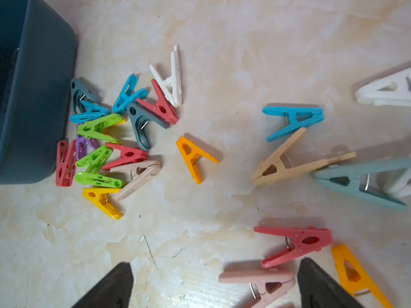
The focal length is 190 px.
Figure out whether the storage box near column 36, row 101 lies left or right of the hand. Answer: Looks like left.
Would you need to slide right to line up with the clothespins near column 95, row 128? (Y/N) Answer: N
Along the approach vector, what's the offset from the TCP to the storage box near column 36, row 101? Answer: 16.5 cm more.
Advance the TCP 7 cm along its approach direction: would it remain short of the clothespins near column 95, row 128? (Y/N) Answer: Y
